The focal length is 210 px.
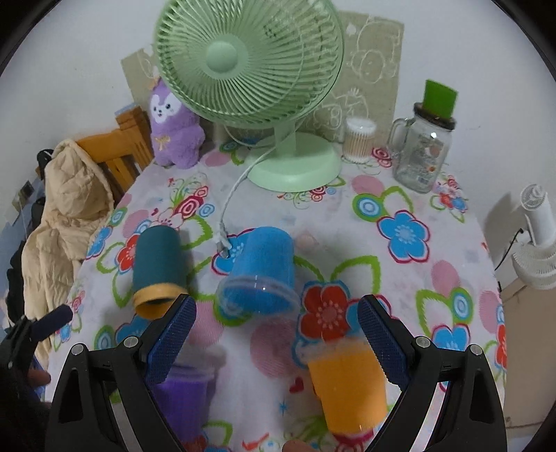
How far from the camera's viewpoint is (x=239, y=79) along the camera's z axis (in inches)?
6.41

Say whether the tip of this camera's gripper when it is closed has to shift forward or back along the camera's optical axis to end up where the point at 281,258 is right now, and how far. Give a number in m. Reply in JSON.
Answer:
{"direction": "forward", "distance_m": 0.063}

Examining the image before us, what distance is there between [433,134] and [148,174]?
21.96 inches

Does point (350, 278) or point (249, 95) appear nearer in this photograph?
point (249, 95)

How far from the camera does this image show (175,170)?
40.4 centimetres

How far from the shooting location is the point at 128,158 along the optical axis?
0.505 m

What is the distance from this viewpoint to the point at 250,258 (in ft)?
0.617

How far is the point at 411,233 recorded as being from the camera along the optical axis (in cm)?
25.7

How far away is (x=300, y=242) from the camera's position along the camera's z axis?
26.7 cm

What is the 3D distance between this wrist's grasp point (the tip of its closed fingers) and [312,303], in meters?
0.104

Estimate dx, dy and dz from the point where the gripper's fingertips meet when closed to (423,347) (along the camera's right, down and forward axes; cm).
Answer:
(5.7, 0.7, -6.8)

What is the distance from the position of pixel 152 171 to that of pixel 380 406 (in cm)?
55.4

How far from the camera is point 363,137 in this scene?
12.39 inches

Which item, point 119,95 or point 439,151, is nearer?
point 439,151

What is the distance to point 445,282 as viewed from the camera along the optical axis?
207mm

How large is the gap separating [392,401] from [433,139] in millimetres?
337

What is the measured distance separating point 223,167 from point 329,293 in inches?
11.79

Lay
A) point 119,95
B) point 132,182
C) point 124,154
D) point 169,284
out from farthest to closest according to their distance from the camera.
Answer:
point 132,182 > point 124,154 > point 119,95 > point 169,284

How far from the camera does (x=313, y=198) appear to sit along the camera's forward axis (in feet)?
1.020

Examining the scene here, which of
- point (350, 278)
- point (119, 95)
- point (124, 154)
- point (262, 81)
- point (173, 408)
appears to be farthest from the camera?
point (124, 154)

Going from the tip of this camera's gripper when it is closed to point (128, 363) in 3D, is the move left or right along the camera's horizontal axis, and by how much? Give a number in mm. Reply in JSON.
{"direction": "left", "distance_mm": 56}

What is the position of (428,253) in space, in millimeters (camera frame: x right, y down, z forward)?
(205, 22, 235)

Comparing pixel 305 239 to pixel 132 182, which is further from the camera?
pixel 132 182

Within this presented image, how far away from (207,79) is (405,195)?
1.076 ft

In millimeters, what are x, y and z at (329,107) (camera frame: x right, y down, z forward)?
(106, -256, 355)

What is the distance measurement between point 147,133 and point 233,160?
0.866 ft

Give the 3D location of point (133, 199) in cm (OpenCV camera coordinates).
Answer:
(-29.5, -7.9, 36.6)
